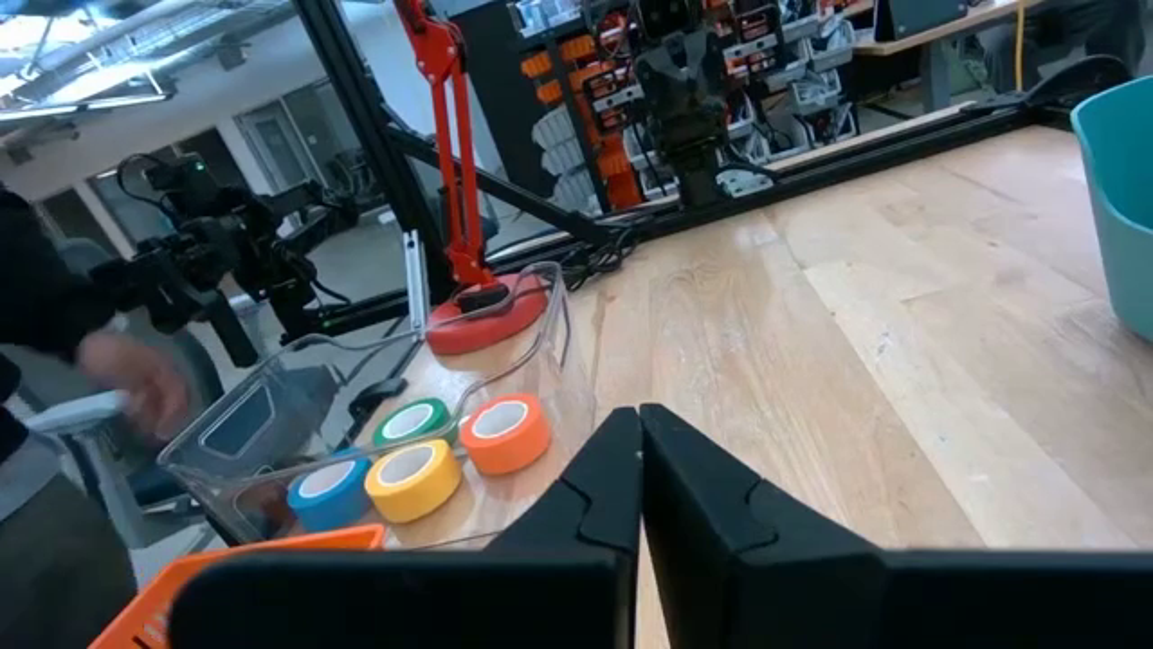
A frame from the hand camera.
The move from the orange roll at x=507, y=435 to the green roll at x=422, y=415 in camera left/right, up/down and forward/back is 77 mm to the left, 3 mm up and 72 mm forward.
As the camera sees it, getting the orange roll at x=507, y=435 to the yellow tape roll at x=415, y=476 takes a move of 61 mm to the left, 26 mm down and 8 mm back.
